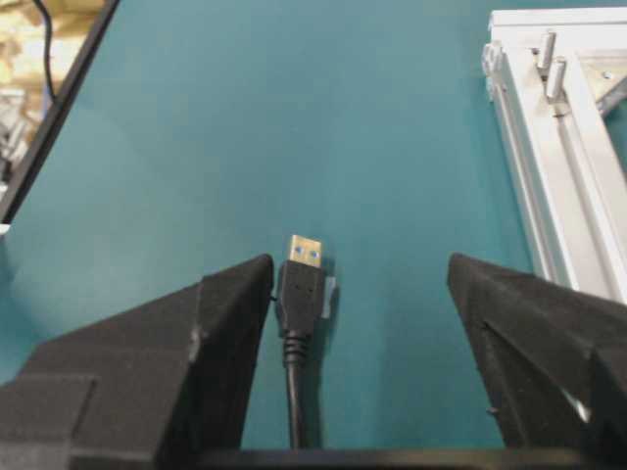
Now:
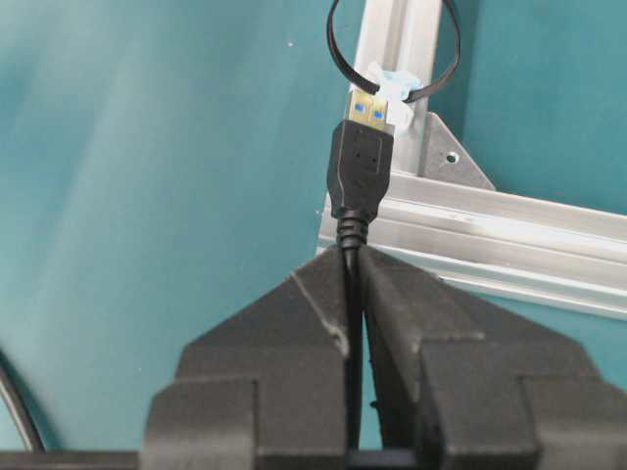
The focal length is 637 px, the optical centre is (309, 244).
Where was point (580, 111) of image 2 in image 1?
out of view
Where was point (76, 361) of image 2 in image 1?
out of view
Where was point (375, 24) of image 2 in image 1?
out of view
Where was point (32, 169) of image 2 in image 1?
out of view
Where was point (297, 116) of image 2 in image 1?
out of view
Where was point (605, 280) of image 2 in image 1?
out of view
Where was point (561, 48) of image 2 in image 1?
out of view
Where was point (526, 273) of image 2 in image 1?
out of view
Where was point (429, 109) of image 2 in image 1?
out of view
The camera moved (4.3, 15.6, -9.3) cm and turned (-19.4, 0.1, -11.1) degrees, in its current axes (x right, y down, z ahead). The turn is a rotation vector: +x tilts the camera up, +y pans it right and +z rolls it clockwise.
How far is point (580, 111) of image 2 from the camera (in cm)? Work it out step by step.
In image 1: out of view, so can't triangulate
Depth ≈ 27.6 cm
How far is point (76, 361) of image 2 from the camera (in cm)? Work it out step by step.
In image 1: out of view, so can't triangulate
Depth ≈ 23.1 cm
